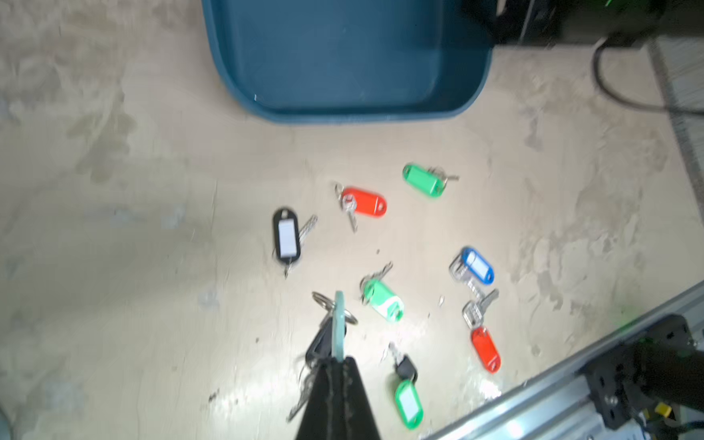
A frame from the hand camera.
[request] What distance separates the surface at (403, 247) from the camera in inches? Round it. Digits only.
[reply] 11
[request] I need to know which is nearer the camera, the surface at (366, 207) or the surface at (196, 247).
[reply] surface at (196, 247)
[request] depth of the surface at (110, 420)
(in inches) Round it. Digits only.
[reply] 7
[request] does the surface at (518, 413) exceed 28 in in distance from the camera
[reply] No
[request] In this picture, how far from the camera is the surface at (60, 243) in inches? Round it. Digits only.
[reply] 8
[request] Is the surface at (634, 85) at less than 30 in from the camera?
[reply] Yes
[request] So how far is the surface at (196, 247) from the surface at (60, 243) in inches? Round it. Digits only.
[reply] 4
